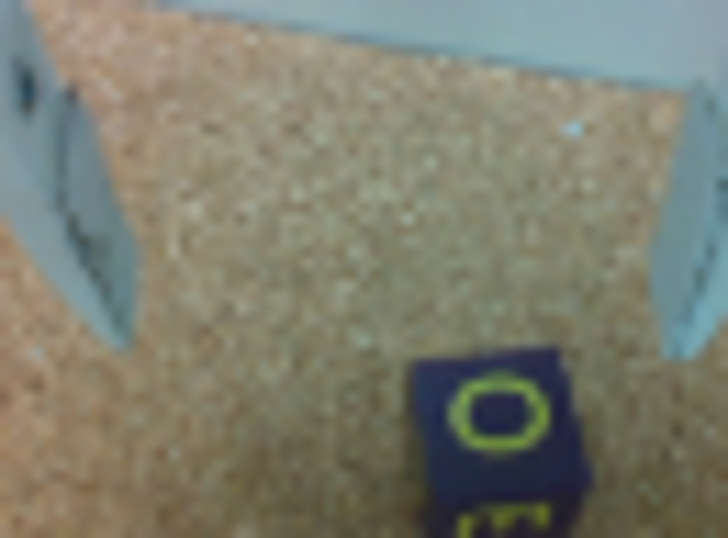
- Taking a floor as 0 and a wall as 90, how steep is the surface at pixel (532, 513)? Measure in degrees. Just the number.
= 89
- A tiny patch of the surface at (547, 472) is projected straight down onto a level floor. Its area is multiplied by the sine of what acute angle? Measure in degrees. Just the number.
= 76
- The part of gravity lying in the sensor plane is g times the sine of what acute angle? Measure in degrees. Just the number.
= 33
